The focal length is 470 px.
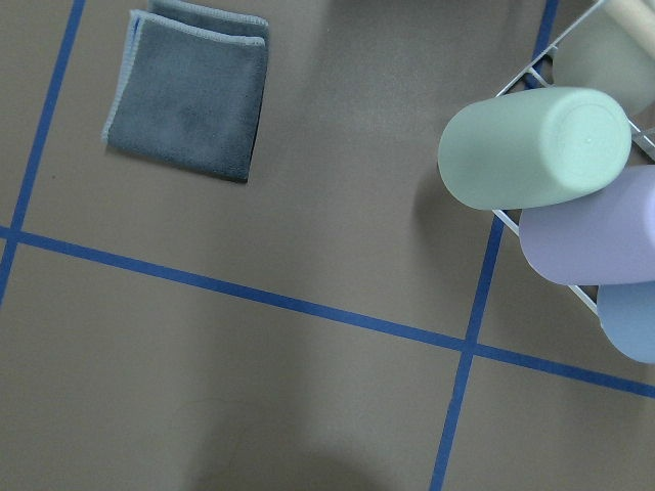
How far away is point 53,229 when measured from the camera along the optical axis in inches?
15.99

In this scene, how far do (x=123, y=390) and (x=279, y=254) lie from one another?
0.575 ft

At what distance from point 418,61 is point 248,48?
14.4cm

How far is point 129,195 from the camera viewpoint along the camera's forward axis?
0.406m

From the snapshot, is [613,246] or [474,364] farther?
[474,364]

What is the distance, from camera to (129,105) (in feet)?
1.300

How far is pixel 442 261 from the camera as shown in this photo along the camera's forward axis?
15.70 inches

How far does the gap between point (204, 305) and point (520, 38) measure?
353mm

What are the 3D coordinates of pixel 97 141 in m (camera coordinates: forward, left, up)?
(0.408, 0.199, 0.088)

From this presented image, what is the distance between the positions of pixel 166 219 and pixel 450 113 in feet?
0.852

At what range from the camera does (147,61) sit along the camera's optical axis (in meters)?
0.399

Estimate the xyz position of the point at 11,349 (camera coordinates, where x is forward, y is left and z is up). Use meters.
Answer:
(0.403, 0.271, -0.090)

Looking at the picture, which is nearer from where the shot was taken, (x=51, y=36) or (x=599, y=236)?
(x=599, y=236)

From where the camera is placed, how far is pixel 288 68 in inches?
16.03

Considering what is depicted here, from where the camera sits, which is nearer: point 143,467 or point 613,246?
point 613,246

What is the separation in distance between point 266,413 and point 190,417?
64mm

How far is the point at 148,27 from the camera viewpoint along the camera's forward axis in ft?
1.307

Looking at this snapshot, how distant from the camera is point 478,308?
0.396 metres

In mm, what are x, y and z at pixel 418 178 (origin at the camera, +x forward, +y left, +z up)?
(402, -76, 56)

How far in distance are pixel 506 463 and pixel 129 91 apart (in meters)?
0.441

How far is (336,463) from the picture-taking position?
0.394 m
